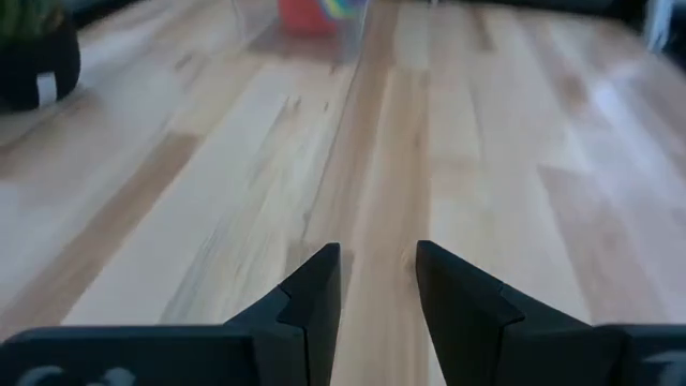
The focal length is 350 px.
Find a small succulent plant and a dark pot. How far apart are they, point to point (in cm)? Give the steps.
Small succulent plant: at (32, 17), depth ≈ 23.8 cm
Dark pot: at (39, 60), depth ≈ 25.6 cm
Gap in the image plane ≈ 2.5 cm
Depth gap = 25.6 - 23.8 = 1.8 cm
Total distance = √(gap in the image plane² + depth gap²) = √(2.5² + 1.8²) = 3.1 cm
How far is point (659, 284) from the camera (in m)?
0.206
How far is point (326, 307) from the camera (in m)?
0.073
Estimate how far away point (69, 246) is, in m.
0.196
